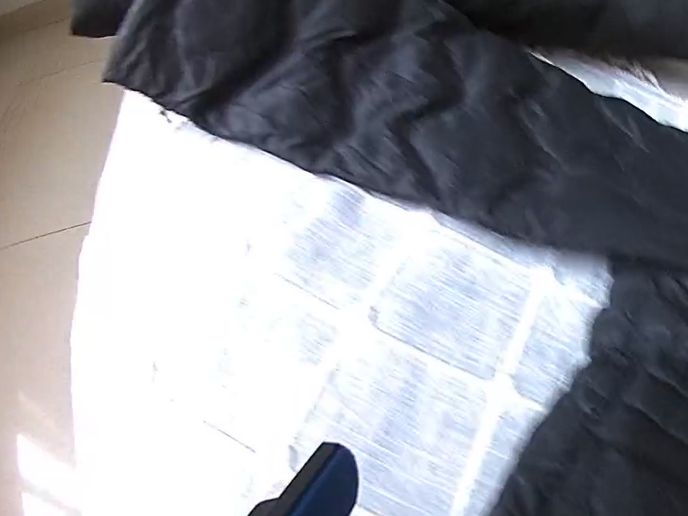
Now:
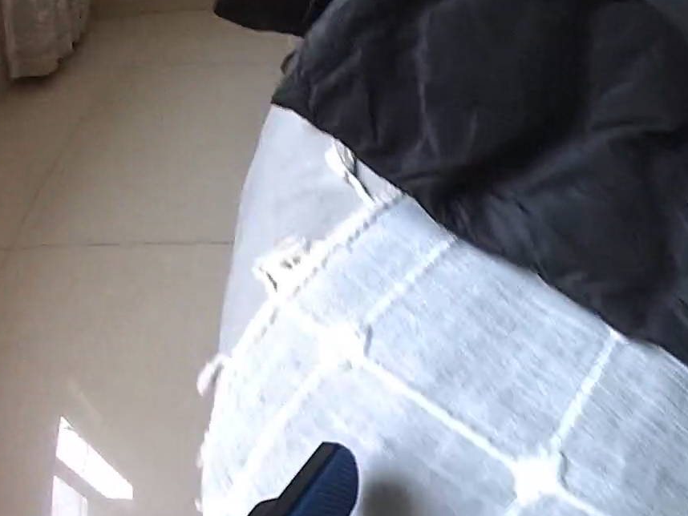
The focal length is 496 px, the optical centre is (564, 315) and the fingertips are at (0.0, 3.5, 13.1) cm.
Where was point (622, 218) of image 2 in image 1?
[309, 98]
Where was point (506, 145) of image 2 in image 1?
[235, 71]
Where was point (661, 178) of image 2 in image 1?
[348, 67]
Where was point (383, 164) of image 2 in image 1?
[165, 100]
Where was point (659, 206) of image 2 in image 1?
[344, 85]
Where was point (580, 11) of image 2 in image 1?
out of view
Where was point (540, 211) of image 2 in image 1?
[256, 106]
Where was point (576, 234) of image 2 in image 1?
[276, 114]
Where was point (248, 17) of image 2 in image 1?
[94, 31]
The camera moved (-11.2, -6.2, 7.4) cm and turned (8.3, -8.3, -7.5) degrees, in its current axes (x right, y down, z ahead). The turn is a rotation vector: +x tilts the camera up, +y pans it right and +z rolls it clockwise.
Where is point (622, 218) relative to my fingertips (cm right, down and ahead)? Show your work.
In image 1: (309, 98)
Lens distortion: too large to triangulate
Depth: about 18.7 cm
Right of the camera = (x - centre x) * depth / focal length = (622 - 564) * 18.7 / 496 = 2.2 cm
Down from the camera = (y - centre y) * depth / focal length = (218 - 315) * 18.7 / 496 = -3.7 cm
Offset = (right, down, depth) - fingertips = (2.2, -3.7, 18.7) - (0.0, 3.5, 13.1) = (2.2, -7.2, 5.6) cm
Is that point where the fingertips would close? no
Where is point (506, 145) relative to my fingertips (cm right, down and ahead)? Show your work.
In image 1: (235, 71)
Lens distortion: too large to triangulate
Depth: about 17.2 cm
Right of the camera: about -2.1 cm
Down from the camera: about -6.2 cm
Offset = (right, down, depth) - fingertips = (-2.1, -6.2, 17.2) - (0.0, 3.5, 13.1) = (-2.1, -9.7, 4.1) cm
Is that point where the fingertips would close? no
